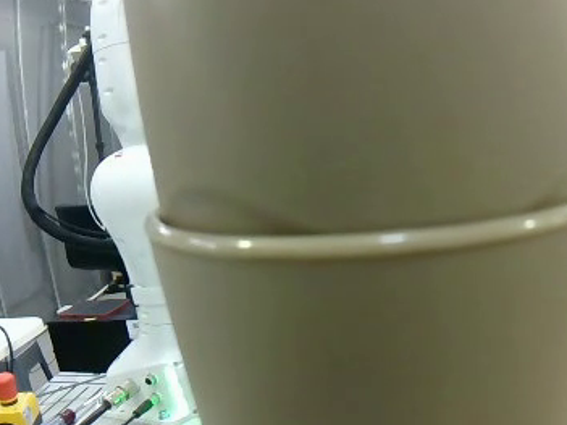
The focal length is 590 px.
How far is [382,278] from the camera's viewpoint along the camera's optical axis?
6.0cm

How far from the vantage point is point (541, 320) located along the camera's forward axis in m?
0.064

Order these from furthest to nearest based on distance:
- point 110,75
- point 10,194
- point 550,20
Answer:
point 10,194 → point 110,75 → point 550,20

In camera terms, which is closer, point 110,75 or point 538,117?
point 538,117

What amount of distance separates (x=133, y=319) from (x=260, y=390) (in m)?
2.375

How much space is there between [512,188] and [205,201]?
0.035 metres

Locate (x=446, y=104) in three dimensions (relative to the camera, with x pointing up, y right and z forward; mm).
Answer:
(11, 17, 57)

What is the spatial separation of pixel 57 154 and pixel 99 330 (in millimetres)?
2699

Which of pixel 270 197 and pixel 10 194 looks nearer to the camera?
pixel 270 197

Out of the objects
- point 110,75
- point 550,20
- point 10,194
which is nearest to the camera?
point 550,20

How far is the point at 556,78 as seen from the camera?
59 millimetres

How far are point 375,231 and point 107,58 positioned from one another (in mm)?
757

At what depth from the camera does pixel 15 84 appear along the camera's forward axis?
160.95 inches

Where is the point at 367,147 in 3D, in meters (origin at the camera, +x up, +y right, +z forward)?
(0.007, 0.009, 0.059)

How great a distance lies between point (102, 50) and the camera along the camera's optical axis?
0.744 metres

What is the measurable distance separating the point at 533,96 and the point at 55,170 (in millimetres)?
4903

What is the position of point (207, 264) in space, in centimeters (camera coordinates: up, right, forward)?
(-0.6, -0.9, 6.8)

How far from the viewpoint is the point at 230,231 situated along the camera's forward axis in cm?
6.8

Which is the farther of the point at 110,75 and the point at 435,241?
the point at 110,75

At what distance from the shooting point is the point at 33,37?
4255 mm

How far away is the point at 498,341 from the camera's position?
0.063 meters

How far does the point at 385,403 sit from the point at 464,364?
0.011 meters

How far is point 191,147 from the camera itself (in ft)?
0.223
